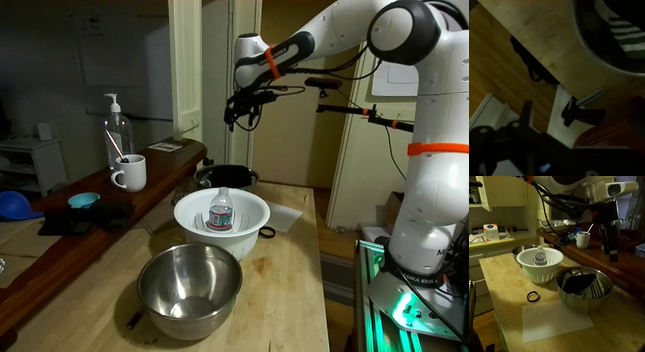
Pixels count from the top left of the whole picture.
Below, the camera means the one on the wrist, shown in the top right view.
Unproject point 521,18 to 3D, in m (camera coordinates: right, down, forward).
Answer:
(-0.083, -0.163, 0.415)

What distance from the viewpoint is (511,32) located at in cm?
43.8

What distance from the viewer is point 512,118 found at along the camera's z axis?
5.959 ft

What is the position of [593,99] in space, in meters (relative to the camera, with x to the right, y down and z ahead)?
(0.103, 0.032, 0.516)

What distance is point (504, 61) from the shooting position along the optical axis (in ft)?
5.01

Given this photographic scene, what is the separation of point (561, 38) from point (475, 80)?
4.903 feet

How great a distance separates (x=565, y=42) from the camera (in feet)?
1.43

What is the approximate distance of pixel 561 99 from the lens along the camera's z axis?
3.337 ft

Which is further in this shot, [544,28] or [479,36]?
[479,36]

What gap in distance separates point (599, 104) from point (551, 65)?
0.19 metres

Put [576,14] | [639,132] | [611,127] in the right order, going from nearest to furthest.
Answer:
[639,132], [576,14], [611,127]

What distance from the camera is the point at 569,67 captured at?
1.565 feet

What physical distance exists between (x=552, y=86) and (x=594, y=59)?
4.326ft

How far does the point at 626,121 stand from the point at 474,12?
53.10 inches

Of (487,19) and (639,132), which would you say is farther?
(487,19)

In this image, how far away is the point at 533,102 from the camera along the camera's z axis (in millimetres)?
1776

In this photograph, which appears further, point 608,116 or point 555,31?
point 608,116

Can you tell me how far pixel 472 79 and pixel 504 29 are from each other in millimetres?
652

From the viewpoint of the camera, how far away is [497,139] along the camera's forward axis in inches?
4.25

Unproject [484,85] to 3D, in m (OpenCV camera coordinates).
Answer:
(-0.711, -0.028, 1.714)

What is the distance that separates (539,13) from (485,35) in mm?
1159

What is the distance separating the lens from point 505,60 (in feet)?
4.98

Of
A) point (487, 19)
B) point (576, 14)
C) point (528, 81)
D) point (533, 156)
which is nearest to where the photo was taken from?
point (533, 156)
